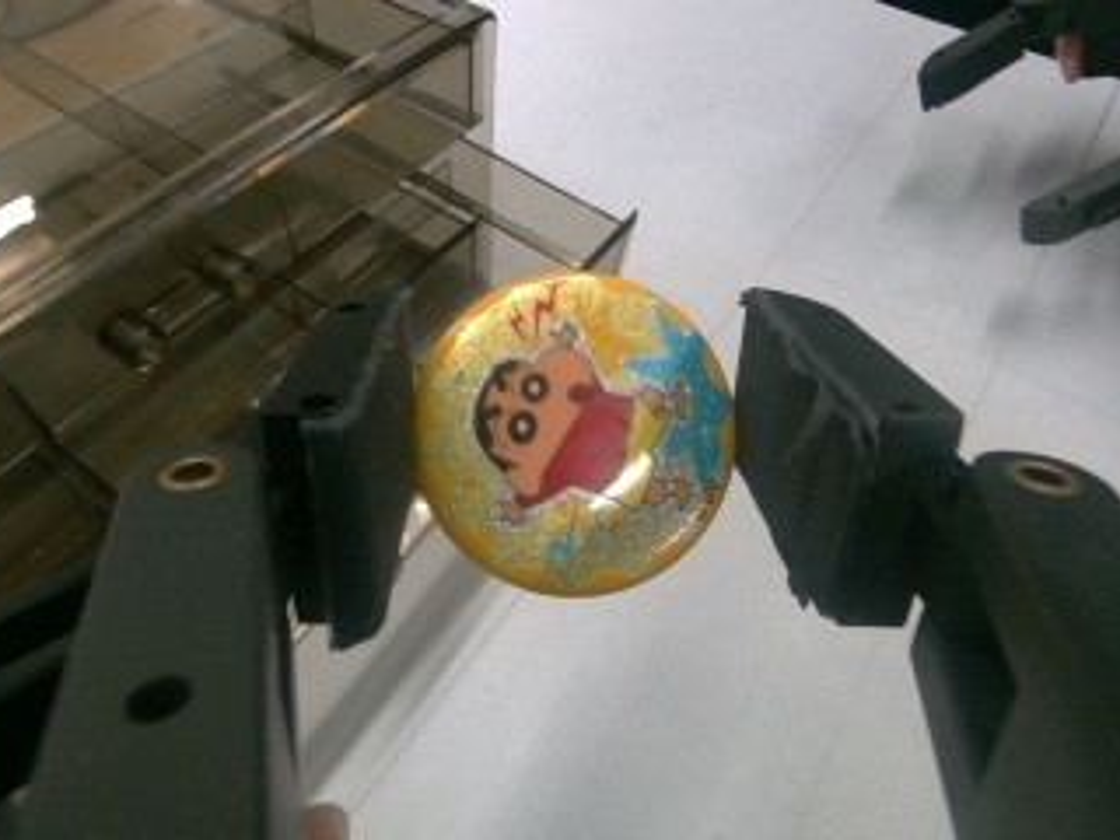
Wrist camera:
* **required jaw opening for the cartoon badge at (575, 435):** 3.9 cm
* **camera-nearest of the cartoon badge at (575, 435) and the smoky drawer box at (113, 264):** the cartoon badge
